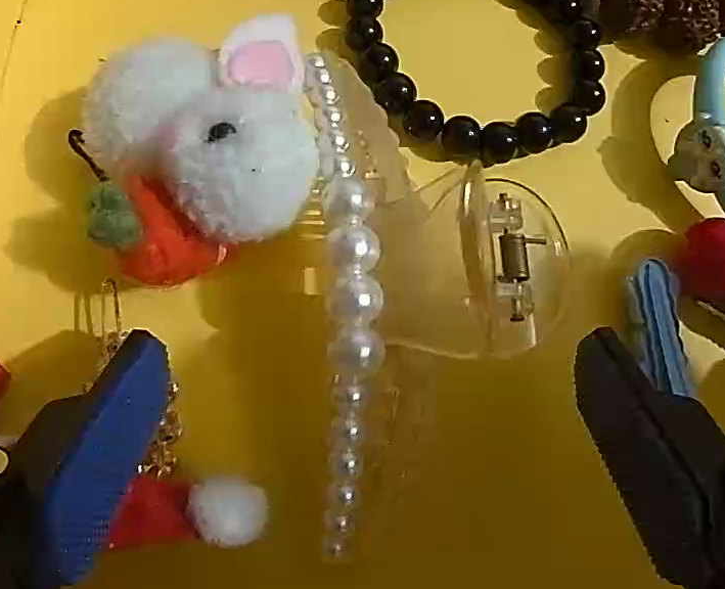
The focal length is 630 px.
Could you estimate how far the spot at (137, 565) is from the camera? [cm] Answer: About 12.7 centimetres
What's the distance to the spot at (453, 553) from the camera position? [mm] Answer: About 130 millimetres
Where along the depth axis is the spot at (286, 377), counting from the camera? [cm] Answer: About 13.6 centimetres
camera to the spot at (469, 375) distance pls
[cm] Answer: About 13.7 centimetres
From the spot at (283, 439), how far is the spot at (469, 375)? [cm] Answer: About 4.2 centimetres
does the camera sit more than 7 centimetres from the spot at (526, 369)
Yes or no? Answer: Yes
